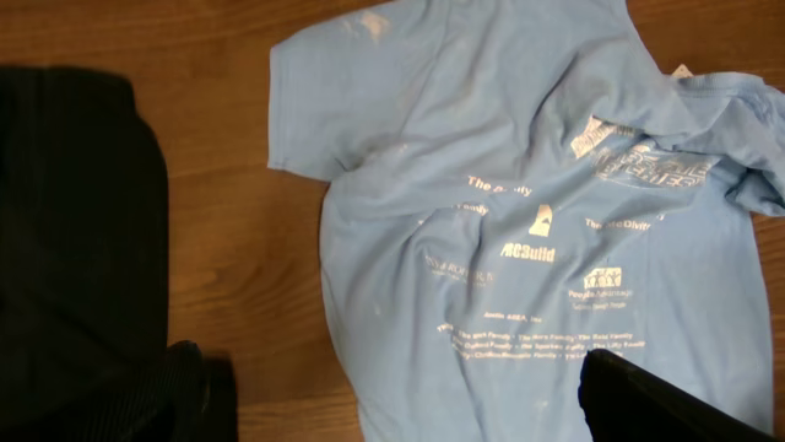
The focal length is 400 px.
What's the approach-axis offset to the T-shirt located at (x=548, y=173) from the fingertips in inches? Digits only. 11.4
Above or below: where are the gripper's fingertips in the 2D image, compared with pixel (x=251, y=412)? above
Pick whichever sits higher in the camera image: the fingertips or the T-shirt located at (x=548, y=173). the T-shirt located at (x=548, y=173)
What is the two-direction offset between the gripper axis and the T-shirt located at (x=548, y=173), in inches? right: 5.8, down: 2.1
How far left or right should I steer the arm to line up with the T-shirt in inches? right: 5.8
